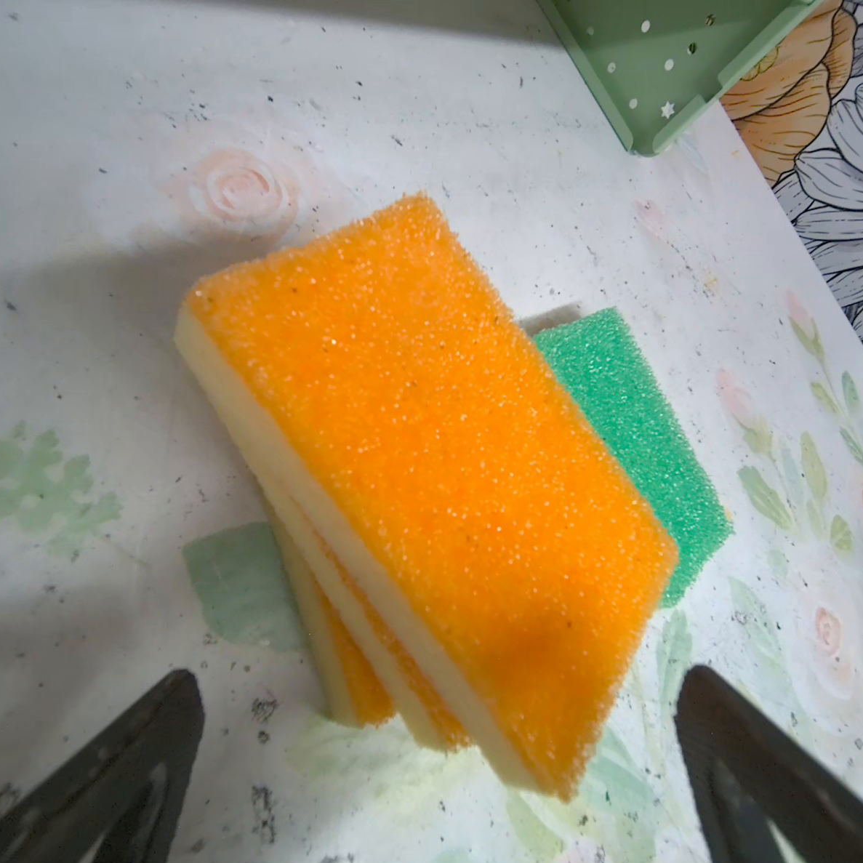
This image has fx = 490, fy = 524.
> With zero at the image's left edge, would a horizontal ruler reading at the orange-topped sponge at x=360, y=355 exceed one at the green sponge at x=593, y=355? Return JSON.
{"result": "no"}
> If the left and right halves of the photo were swapped, would the green sponge at x=593, y=355 end up in the left half? Return JSON.
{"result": "yes"}
> Which fits the blank to make this false, farther from or closer to: 'the green sponge at x=593, y=355 is ___ the camera than the orange-topped sponge at x=360, y=355'? Return JSON.
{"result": "closer to"}
